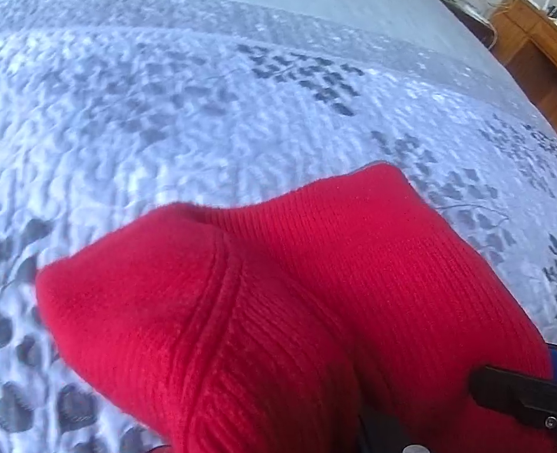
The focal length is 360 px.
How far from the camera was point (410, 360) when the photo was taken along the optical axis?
13.0cm

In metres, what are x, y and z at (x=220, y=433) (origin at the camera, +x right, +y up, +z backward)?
(-0.014, -0.048, -0.074)

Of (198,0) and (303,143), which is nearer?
(303,143)

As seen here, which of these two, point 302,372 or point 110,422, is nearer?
point 302,372

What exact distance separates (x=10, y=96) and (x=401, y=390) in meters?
0.415

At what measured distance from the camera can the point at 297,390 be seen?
3.52 inches

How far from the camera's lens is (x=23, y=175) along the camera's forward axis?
0.236 metres

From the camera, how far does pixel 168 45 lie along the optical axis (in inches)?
16.15

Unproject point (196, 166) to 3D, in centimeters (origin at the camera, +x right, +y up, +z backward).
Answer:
(-6.8, 5.2, -29.7)

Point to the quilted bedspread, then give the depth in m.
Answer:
(84, 129), 0.286 m

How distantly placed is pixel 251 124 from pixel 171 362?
1.011 ft

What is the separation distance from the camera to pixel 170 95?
353mm

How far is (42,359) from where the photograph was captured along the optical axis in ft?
0.541

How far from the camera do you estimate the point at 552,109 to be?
171.7 centimetres

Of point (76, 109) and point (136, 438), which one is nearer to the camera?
point (136, 438)

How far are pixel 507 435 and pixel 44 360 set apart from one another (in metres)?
0.238

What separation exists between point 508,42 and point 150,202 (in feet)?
7.856

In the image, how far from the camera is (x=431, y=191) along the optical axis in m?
0.388
